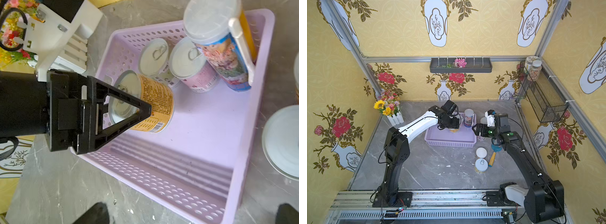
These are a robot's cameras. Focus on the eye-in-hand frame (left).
Looking through the camera, the tall can at <226, 60> is about 8.0 inches away.
Comparing how far the surface at <131, 119> and the surface at <233, 44> are from the camera, the nearer is the surface at <233, 44>.
The picture puts the surface at <120, 31> at a depth of 16.1 inches.
The distance between the camera and the surface at <46, 193> comes out to 22.6 inches.
Measured in 3D, the distance from the surface at <233, 44> to the tall can at <226, 60> is 0.8 inches.
The estimated distance from the surface at <131, 119> to the surface at <46, 193> is 18.6 inches.
Relative to the camera, the surface at <296, 201> sits at a depth of 7.7 inches.
The picture puts the surface at <229, 59> at a depth of 7.9 inches.
